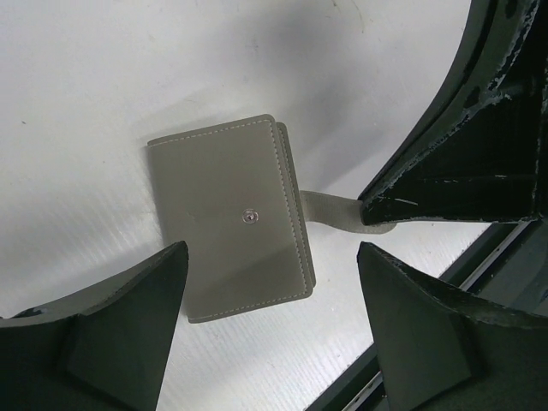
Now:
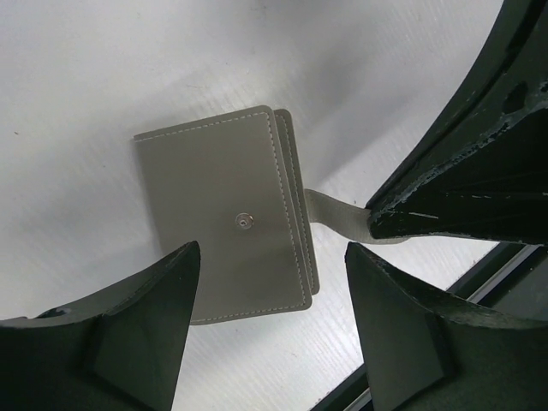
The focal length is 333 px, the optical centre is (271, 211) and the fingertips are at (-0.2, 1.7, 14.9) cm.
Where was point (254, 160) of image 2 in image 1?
[258, 160]
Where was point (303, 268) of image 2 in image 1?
[304, 257]
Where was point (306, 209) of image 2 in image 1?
[302, 208]
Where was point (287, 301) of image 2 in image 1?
[290, 291]
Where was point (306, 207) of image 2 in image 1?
[302, 206]
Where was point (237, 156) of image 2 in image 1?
[243, 156]
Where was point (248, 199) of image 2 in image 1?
[253, 196]
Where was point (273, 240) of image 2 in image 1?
[276, 233]
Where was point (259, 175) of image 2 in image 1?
[262, 173]
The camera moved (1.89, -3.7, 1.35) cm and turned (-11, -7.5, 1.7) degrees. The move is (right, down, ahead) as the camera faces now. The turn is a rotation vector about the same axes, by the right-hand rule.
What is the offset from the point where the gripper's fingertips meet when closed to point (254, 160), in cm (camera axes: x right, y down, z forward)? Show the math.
In image 1: (258, 160)
Lens distortion: small
With the camera's turn undone = (258, 160) rotated by (11, 7.5, -1.7) degrees = (300, 91)
Disparity in y = 91 - 160 = -69 px
Pixels from centre = 91 - 211 = -120 px
Depth = (focal length * move down - pixels from centre * move ahead) / disparity = (333 * (-3.7) - (-120) * 1.35) / (-69) = (-1232.1 - (-162)) / (-69) = -1070.1 / (-69) = 15.5 cm
Right of the camera = (x - centre x) * depth / focal length = (254 - 271) * 15.5 / 333 = -0.8 cm
Down from the camera = (y - centre y) * depth / focal length = (160 - 211) * 15.5 / 333 = -2.4 cm
Offset = (right, down, depth) - fingertips = (-0.8, -2.4, 15.5) - (-0.2, 1.7, 14.9) = (-0.6, -4.1, 0.6) cm
Between the fingers? no
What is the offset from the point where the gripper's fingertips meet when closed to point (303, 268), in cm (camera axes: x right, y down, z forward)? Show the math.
In image 1: (304, 257)
Lens distortion: small
With the camera's turn undone = (304, 257) rotated by (11, 7.5, -1.7) degrees = (349, 191)
Disparity in y = 191 - 268 = -77 px
Pixels from centre = 191 - 211 = -20 px
Depth = (focal length * move down - pixels from centre * move ahead) / disparity = (333 * (-3.7) - (-20) * 1.35) / (-77) = (-1232.1 - (-27)) / (-77) = -1205.1 / (-77) = 15.7 cm
Right of the camera = (x - centre x) * depth / focal length = (303 - 271) * 15.7 / 333 = 1.5 cm
Down from the camera = (y - centre y) * depth / focal length = (268 - 211) * 15.7 / 333 = 2.7 cm
Offset = (right, down, depth) - fingertips = (1.5, 2.7, 15.7) - (-0.2, 1.7, 14.9) = (1.7, 1.0, 0.8) cm
Between the fingers? maybe
